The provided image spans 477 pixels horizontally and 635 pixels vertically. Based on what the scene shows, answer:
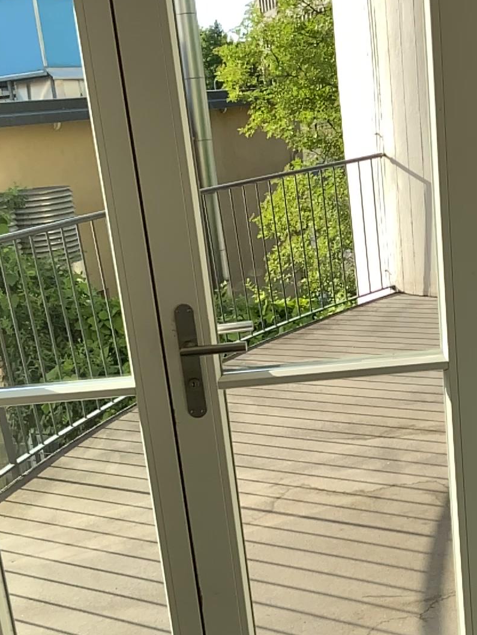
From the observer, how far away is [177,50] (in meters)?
1.78

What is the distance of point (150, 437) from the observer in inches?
77.1

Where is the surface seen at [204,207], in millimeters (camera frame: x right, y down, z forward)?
(-65, -211, 1884)

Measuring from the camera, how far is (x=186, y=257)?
1.87 metres

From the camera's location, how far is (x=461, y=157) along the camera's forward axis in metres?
1.77

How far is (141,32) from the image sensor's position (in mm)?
1777

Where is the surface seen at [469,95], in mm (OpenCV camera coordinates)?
(418, -401, 1747)

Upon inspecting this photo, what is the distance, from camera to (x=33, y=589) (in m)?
2.76

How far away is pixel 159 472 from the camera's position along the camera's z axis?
6.44 feet

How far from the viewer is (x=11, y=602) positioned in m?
2.16

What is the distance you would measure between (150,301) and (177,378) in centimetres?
16

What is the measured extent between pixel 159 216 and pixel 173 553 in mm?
705

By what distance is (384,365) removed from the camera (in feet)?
6.15

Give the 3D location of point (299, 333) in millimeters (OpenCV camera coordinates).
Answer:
(130, 34, 2070)
